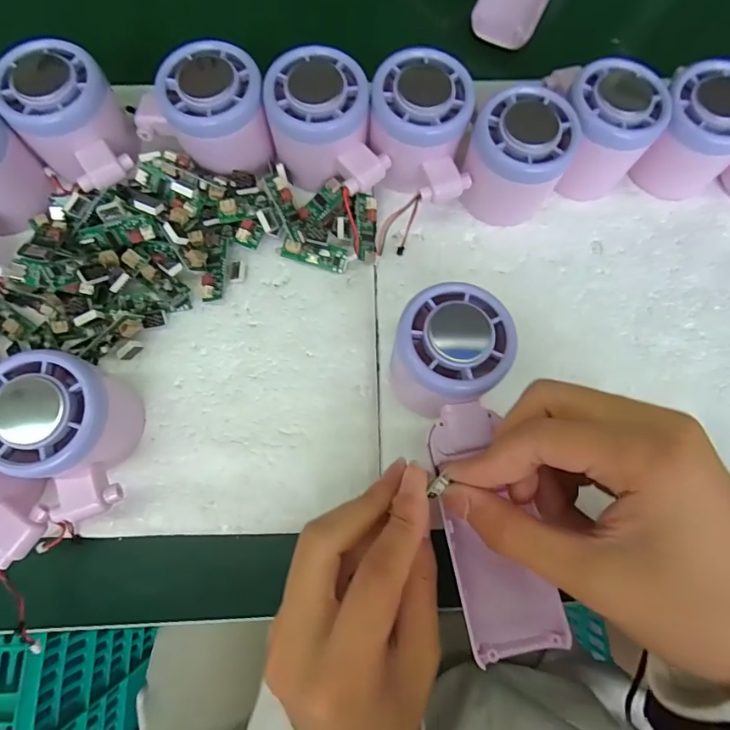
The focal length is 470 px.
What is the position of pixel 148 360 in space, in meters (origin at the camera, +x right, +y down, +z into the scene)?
(-0.123, -0.003, 0.270)

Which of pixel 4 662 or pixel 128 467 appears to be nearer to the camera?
pixel 128 467

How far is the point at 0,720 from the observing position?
1.717 feet

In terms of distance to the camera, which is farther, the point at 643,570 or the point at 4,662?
the point at 4,662

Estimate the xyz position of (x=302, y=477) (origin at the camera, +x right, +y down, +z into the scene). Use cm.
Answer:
(-3.3, 6.0, 25.5)

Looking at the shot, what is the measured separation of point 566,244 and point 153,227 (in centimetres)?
24.6

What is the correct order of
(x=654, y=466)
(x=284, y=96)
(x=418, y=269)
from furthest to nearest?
(x=418, y=269)
(x=284, y=96)
(x=654, y=466)

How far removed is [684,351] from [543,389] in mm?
139

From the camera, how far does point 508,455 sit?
0.19 m

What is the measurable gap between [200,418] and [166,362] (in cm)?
3.9

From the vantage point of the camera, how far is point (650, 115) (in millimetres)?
260

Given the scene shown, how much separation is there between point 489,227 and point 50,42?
0.26 m

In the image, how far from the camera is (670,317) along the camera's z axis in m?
0.28

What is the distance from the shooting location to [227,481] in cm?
25.6

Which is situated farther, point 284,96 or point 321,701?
point 284,96

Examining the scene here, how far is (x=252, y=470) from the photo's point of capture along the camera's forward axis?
0.26 meters

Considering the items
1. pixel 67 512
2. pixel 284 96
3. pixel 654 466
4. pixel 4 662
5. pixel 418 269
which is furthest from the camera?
pixel 4 662

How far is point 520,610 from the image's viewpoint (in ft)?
0.72

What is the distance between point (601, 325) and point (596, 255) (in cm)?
4.6

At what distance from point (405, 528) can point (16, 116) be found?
0.928 ft

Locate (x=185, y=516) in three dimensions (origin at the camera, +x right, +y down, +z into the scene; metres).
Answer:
(-0.095, 0.080, 0.250)

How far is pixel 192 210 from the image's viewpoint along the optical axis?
27.6 centimetres

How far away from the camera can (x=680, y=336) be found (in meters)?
0.28
